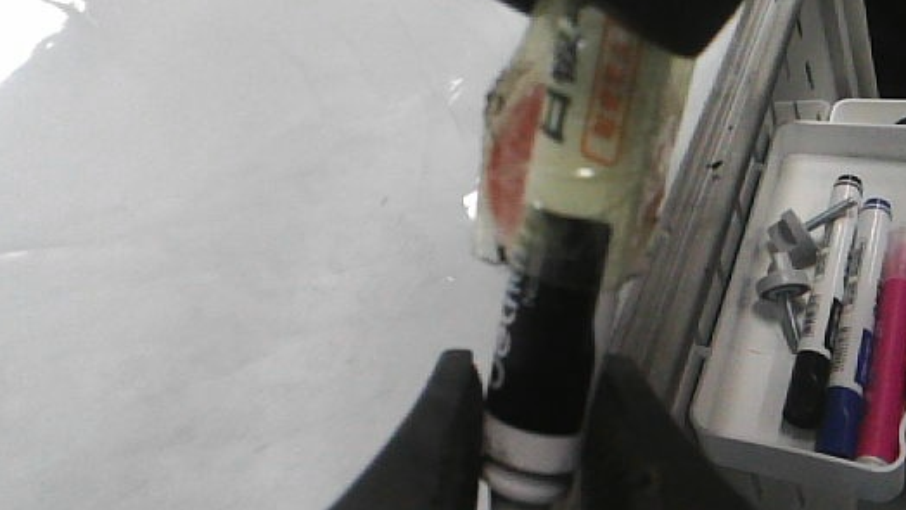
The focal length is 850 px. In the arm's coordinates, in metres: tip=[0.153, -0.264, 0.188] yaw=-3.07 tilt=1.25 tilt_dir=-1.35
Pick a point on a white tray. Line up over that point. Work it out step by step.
White tray: at (835, 313)
Spot straight below the gripper: (537, 415)
Error right in the picture ≈ 0.053 m
Error up in the picture ≈ 0.193 m
Picture right, in the arm's axes = (cos(yaw), sin(yaw)) = (cos(-3.07), sin(-3.07)) = (-0.997, -0.072)
Picture up, in the arm's axes = (-sin(yaw), cos(yaw)) = (0.072, -0.997)
Move = error right × picture right + error up × picture up = 0.053 × (-0.997, -0.072) + 0.193 × (0.072, -0.997) = (-0.039, -0.196) m
Target = tip + move = (0.153, -0.264) + (-0.039, -0.196) = (0.114, -0.460) m
Distance to move = √((-0.039)² + (-0.196)²) = 0.200 m
Already lined up (within 0.02 m)? 0.200 ≥ 0.02, so no
